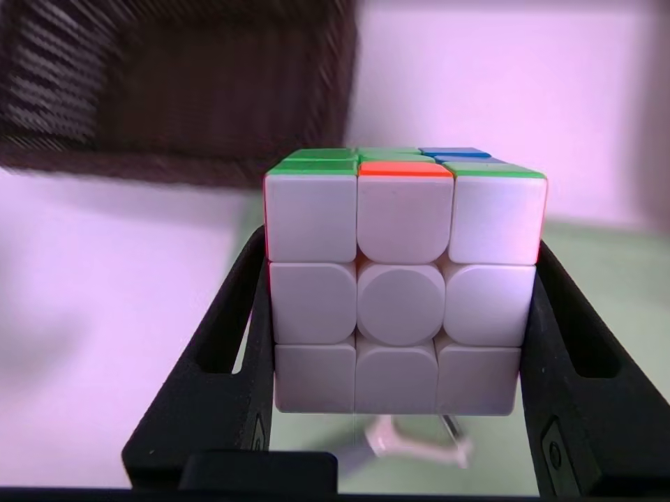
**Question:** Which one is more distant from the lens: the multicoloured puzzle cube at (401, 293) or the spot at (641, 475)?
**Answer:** The multicoloured puzzle cube at (401, 293) lies farther out.

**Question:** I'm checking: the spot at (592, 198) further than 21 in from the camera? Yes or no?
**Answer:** No.

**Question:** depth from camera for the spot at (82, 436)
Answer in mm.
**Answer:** Roughly 382 mm from the viewpoint.

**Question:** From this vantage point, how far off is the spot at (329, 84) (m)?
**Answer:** Looks like 0.257 m.

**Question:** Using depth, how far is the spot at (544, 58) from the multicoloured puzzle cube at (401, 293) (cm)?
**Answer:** roughly 31.4 cm

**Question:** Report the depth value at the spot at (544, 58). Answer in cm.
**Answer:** About 33.5 cm from the camera.

